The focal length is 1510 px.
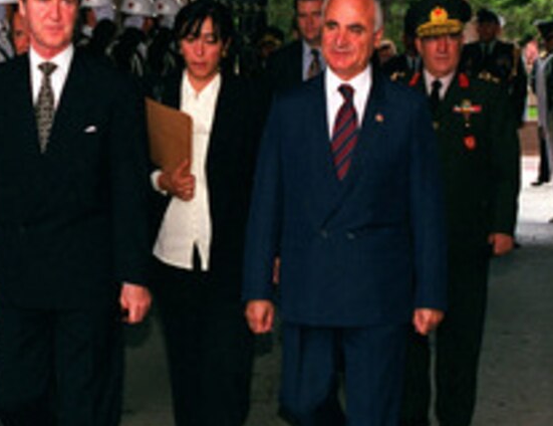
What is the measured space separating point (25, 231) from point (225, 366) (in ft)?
3.87

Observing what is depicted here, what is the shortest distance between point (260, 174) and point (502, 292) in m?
6.69

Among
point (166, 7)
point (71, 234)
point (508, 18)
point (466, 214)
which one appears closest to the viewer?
point (71, 234)

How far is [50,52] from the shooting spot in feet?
17.4

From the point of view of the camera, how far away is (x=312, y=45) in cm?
853

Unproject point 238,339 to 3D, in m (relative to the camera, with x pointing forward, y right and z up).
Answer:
(6.07, -0.15, -0.51)

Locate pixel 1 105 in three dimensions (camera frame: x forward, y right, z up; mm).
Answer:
(5286, -970, 378)

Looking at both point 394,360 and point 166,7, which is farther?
point 166,7

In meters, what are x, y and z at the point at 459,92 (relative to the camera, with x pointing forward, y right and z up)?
(7.10, 0.85, 0.56)

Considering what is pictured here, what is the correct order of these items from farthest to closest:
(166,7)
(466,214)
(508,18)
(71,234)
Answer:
(508,18) > (166,7) > (466,214) > (71,234)

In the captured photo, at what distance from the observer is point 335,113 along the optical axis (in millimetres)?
5301

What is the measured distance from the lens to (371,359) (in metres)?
5.18

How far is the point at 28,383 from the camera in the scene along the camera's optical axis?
17.4ft

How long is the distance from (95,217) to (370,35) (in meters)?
1.16

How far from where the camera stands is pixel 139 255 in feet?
17.3

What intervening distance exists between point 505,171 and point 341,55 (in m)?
2.02

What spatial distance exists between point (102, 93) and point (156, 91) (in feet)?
2.70

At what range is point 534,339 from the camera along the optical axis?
978 centimetres

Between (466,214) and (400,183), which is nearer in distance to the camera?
(400,183)

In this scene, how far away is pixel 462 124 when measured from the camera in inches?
279

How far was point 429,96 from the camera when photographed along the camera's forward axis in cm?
721

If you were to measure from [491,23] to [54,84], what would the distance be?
32.0ft

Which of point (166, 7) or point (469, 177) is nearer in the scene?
point (469, 177)
